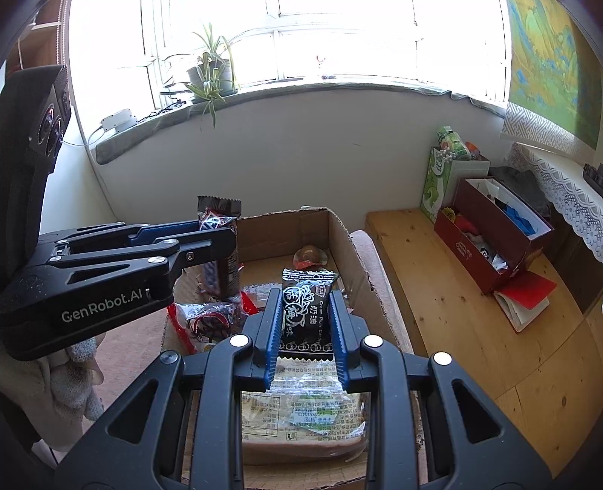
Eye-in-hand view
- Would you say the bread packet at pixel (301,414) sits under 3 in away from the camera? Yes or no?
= No
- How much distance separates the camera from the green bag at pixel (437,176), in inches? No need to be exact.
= 25
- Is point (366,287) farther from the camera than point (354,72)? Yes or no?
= No
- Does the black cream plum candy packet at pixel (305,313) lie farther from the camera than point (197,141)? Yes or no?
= No
